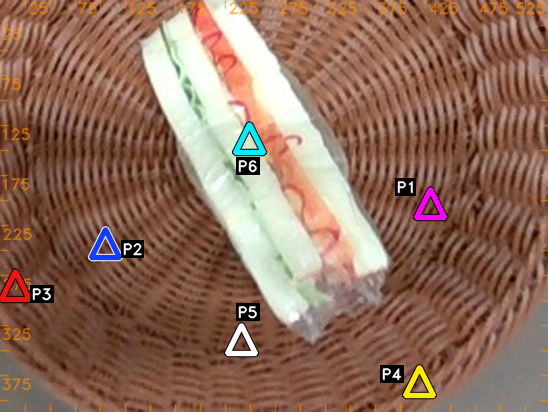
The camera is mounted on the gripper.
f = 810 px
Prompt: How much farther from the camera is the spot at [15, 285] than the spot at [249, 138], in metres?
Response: 0.056 m behind.

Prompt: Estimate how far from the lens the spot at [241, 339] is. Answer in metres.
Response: Close to 0.432 m.

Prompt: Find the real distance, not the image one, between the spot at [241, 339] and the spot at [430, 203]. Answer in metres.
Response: Around 0.118 m, point to point.

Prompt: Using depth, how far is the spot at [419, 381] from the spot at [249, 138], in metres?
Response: Best guess: 0.158 m.

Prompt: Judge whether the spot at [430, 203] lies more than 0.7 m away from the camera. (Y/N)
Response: N

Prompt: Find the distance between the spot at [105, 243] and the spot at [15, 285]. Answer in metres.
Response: About 0.052 m, straight-line.

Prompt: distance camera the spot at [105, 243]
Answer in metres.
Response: Close to 0.410 m.

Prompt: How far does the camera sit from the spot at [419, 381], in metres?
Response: I'd estimate 0.404 m.

